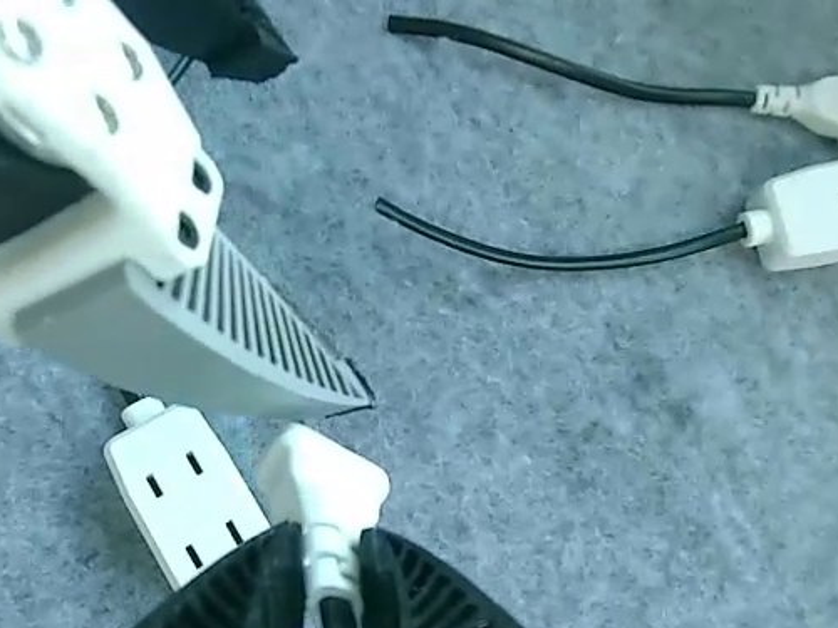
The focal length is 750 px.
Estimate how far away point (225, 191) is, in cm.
23.0
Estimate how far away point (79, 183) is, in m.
0.092
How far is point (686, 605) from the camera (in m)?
0.230
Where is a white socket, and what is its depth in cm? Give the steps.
Pixel: (180, 498)
Opposite edges: (130, 512), (226, 454)
Span in the image = √((226 - 130)² + (512 - 454)²) = 112 px
Real span ≈ 2.8 cm
Distance = focal length · real span / span in the image = 750 · 2.8 / 112 = 18.8 cm
